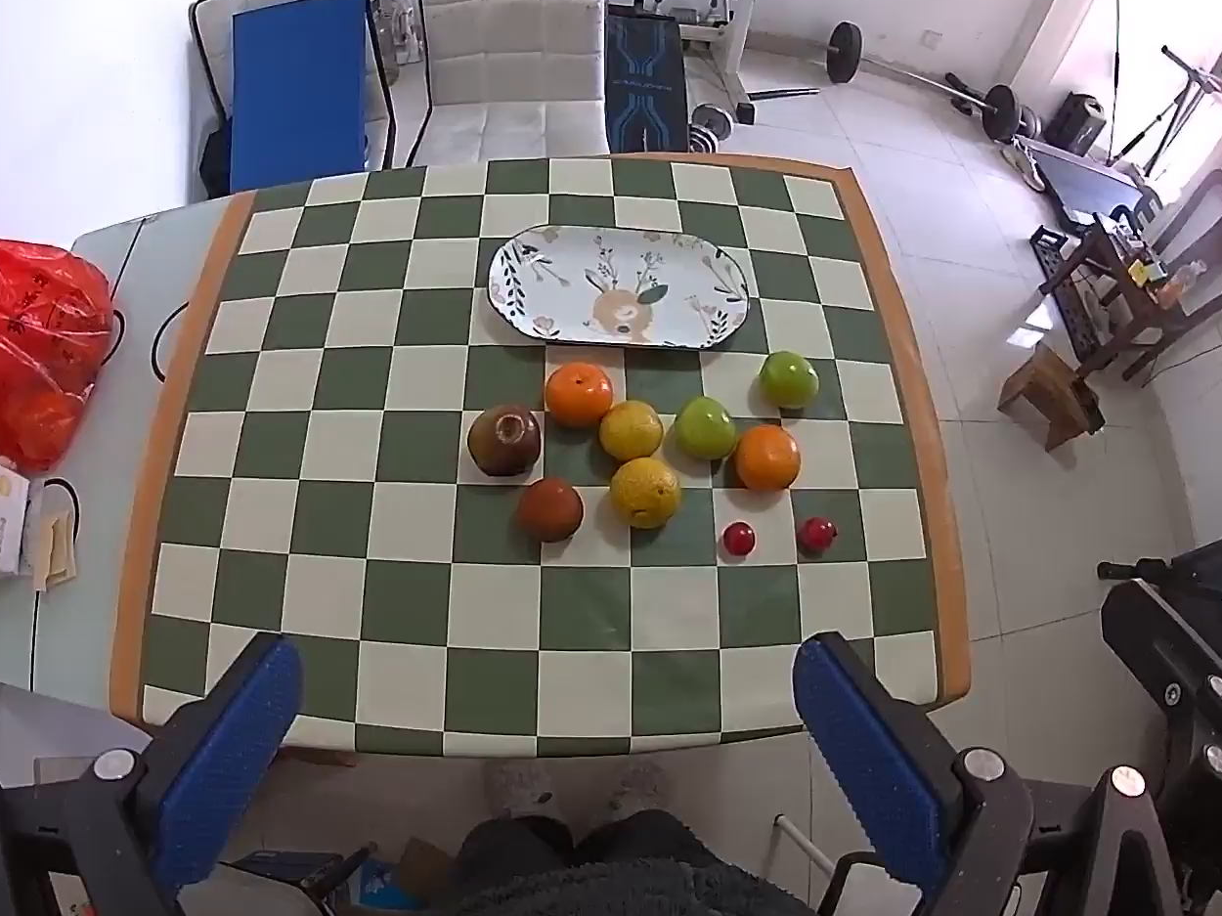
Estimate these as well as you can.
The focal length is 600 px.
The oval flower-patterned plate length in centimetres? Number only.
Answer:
27.9
